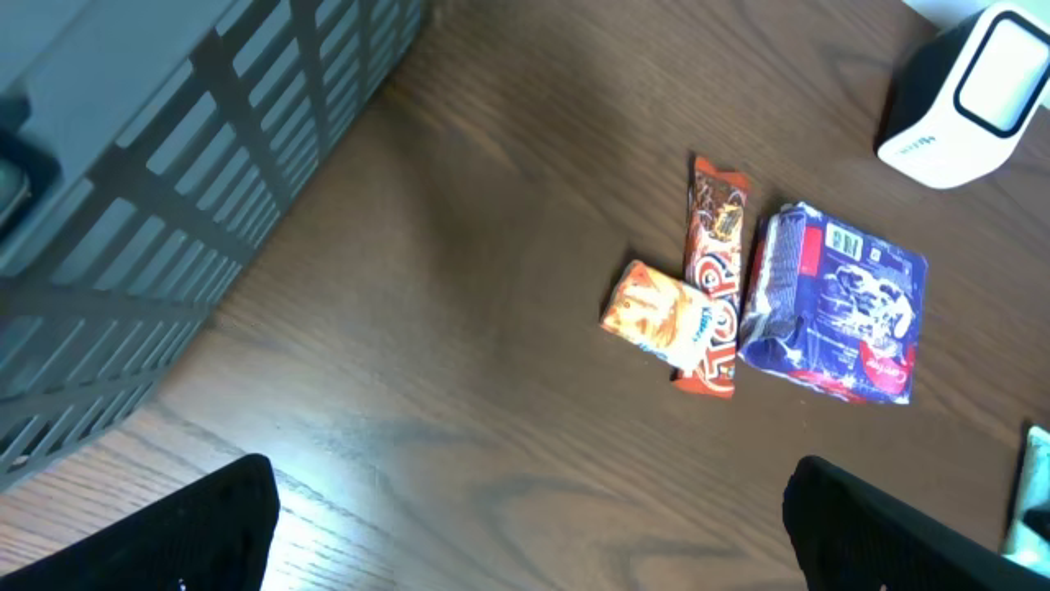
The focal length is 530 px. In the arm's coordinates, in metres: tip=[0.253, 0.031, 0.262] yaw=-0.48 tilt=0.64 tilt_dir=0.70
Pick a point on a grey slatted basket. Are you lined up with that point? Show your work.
Grey slatted basket: at (122, 263)
Where the gripper would land if it went straight down: (413, 398)
Error right in the picture ≈ -0.108 m
Error up in the picture ≈ 0.053 m
Picture right, in the arm's axes = (cos(yaw), sin(yaw)) = (cos(-0.48), sin(-0.48)) = (0.887, -0.462)
Picture up, in the arm's axes = (-sin(yaw), cos(yaw)) = (0.462, 0.887)
Move = error right × picture right + error up × picture up = -0.108 × (0.887, -0.462) + 0.053 × (0.462, 0.887) = (-0.071, 0.097) m
Target = tip + move = (0.253, 0.031) + (-0.071, 0.097) = (0.182, 0.128) m
Distance to move = √((-0.071)² + 0.097²) = 0.120 m
Lined up (within 0.02 m)? 0.120 ≥ 0.02, so no
